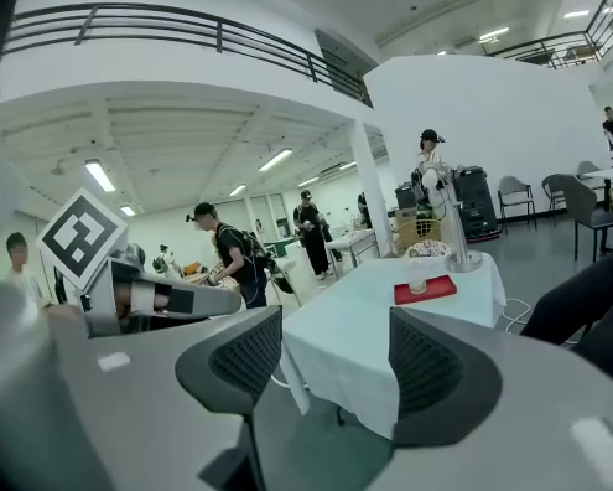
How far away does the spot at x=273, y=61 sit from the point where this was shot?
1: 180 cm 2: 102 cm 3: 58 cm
1
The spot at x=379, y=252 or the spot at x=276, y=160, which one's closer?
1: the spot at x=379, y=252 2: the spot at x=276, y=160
1
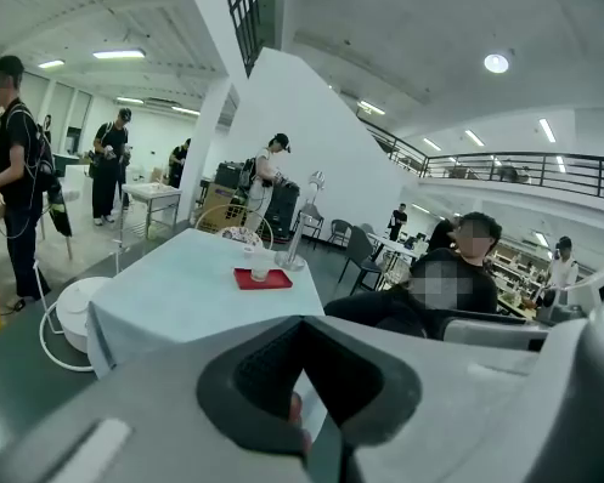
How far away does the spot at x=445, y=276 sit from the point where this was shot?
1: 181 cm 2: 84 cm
2
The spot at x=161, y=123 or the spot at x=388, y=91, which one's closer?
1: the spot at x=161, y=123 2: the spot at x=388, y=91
1
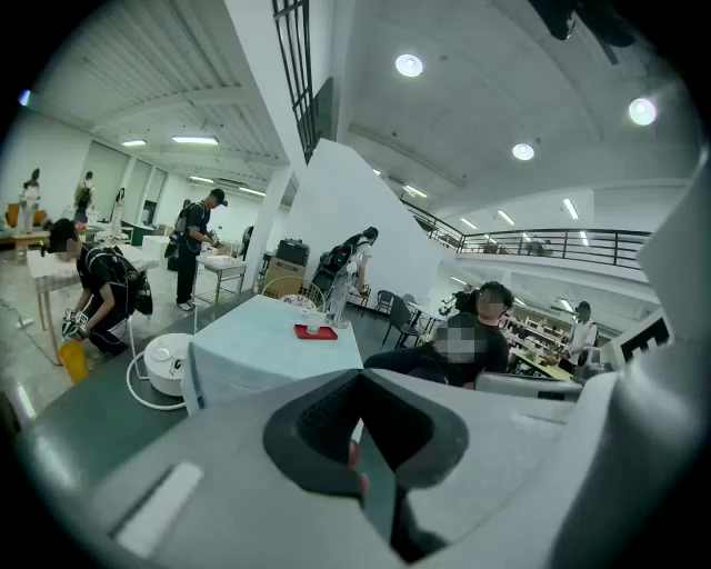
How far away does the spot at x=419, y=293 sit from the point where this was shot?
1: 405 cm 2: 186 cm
1
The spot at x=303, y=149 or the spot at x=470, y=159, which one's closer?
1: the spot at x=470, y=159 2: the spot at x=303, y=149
2
